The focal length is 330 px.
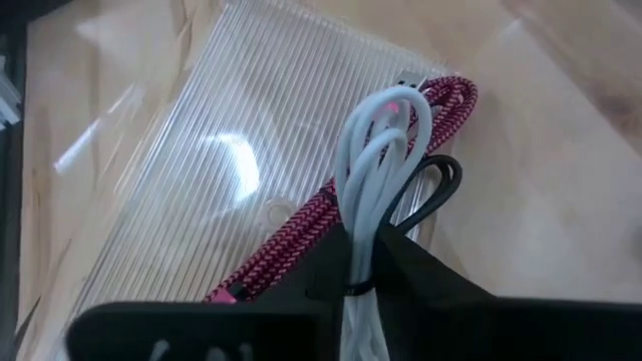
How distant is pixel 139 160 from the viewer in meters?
0.20

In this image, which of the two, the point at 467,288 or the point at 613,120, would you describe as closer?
the point at 467,288

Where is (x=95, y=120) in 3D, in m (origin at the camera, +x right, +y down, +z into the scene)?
(-0.162, -0.044, 0.225)

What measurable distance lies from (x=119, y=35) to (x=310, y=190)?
21.5 centimetres

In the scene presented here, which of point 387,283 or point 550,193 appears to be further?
point 550,193

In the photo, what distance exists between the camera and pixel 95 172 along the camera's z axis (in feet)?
0.68

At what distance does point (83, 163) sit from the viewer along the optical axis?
0.21 metres

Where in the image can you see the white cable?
[378,150]

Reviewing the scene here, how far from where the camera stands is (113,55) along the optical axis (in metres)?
0.25

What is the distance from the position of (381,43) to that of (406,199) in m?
0.10

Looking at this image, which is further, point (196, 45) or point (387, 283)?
point (196, 45)

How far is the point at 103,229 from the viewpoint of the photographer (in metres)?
0.19

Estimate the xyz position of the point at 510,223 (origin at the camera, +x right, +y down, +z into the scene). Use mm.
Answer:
(80, 17, 139)

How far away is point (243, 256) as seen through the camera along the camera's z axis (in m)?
0.16

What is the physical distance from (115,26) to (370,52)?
0.21m

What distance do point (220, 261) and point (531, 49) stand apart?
19.3 centimetres

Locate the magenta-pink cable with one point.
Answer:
[293, 237]

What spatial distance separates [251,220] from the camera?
0.553ft

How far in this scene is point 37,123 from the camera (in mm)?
240
